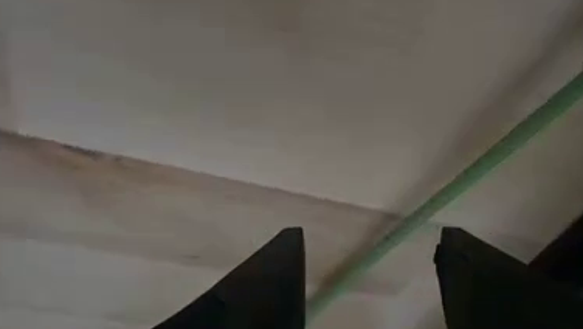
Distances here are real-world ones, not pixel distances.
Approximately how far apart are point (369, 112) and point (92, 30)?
0.066 m

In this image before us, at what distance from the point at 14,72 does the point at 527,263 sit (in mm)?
164

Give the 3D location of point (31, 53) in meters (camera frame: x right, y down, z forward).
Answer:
(-0.057, -0.025, 0.116)

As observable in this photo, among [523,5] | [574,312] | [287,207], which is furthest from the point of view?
[287,207]

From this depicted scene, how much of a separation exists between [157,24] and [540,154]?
104 mm

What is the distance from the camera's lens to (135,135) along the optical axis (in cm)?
13.3

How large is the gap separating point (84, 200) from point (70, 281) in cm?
4.8

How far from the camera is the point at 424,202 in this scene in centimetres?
15.0

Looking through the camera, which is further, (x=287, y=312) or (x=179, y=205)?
(x=179, y=205)

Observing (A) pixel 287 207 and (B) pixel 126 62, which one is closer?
(B) pixel 126 62

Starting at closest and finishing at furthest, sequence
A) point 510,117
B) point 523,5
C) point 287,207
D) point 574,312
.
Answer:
point 574,312
point 523,5
point 510,117
point 287,207

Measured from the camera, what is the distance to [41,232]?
16.4 centimetres

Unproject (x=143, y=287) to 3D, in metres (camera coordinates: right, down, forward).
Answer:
(-0.053, 0.045, 0.187)

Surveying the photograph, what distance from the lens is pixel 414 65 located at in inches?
4.52

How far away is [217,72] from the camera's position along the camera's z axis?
11.8 cm

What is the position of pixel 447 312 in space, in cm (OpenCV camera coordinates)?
(3.0, 2.9, 9.6)

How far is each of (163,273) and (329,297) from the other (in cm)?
6.1

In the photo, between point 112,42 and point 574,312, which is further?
point 112,42

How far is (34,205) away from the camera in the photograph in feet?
0.506

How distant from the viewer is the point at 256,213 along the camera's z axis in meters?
0.155

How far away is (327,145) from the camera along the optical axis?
0.133 metres

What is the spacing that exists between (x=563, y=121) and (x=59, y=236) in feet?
0.502

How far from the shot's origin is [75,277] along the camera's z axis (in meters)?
0.182
